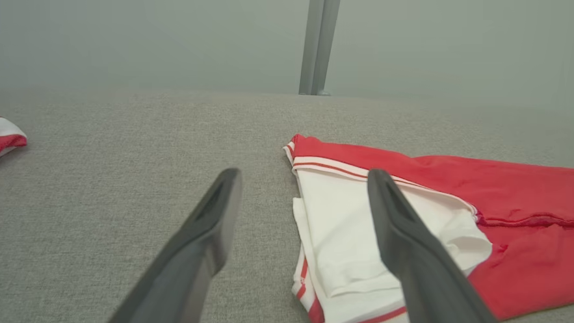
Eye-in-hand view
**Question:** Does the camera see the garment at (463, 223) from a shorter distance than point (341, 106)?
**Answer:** yep

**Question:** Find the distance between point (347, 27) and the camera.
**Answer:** 73.3 cm

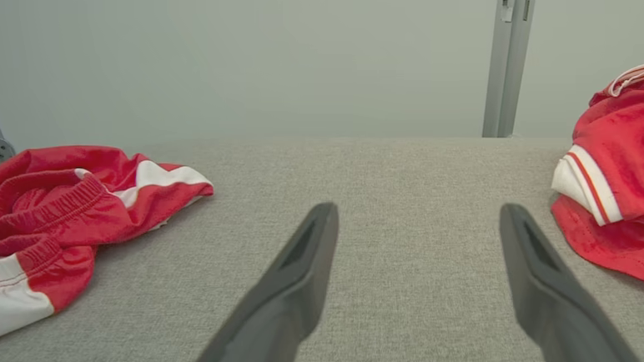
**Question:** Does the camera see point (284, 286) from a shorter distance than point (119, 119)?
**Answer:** yep

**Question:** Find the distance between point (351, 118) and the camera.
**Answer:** 81.9 cm

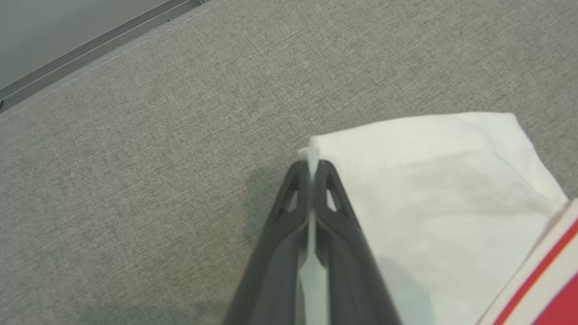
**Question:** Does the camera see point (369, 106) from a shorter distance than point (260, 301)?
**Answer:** nope

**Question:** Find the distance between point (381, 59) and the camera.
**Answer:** 16.2 cm

